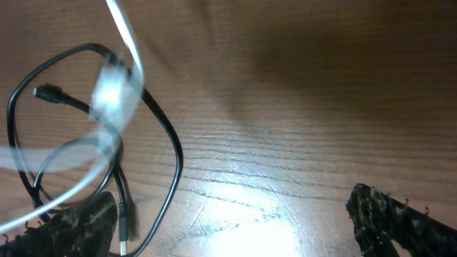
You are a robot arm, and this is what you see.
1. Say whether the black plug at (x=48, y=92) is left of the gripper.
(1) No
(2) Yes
(2) Yes
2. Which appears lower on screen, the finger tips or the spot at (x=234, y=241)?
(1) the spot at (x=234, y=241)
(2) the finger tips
(1) the spot at (x=234, y=241)
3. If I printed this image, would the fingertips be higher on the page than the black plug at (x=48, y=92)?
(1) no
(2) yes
(1) no
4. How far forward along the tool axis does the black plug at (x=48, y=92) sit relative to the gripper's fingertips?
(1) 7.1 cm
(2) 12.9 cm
(2) 12.9 cm
